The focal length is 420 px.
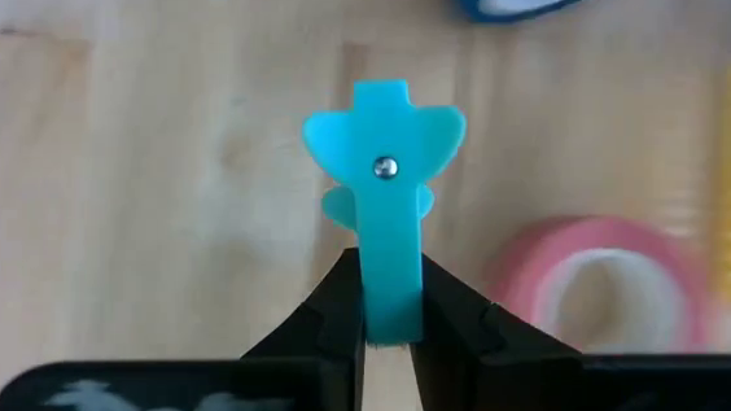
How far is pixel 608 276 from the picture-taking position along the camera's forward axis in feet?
0.505

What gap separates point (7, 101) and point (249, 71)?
85 mm

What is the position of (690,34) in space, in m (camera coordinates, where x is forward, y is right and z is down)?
(0.158, 0.120, -0.063)

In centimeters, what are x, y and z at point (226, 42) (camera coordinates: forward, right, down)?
(14.8, -5.0, -5.8)

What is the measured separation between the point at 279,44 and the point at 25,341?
0.136 meters

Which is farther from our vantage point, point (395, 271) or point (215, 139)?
point (215, 139)

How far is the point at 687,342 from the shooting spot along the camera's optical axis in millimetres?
130

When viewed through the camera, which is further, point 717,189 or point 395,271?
point 717,189

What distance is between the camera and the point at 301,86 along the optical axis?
0.489 feet

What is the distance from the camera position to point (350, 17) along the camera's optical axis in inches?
5.94

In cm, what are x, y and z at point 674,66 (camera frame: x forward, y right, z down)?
(15.8, 11.4, -5.1)

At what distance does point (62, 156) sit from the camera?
14.3 centimetres

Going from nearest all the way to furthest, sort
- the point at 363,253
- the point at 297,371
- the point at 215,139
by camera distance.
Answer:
the point at 297,371, the point at 363,253, the point at 215,139

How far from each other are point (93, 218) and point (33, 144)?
0.111 feet

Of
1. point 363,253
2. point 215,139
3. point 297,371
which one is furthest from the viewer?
point 215,139

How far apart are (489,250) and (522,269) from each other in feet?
0.072

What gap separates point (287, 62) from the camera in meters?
0.149

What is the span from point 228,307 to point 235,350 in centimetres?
1.5

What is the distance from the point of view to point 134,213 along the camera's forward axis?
0.473 ft

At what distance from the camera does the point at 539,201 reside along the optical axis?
0.153 meters

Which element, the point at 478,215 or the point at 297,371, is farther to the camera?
the point at 478,215

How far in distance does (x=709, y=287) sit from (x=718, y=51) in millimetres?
87

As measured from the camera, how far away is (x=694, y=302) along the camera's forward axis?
5.12 inches
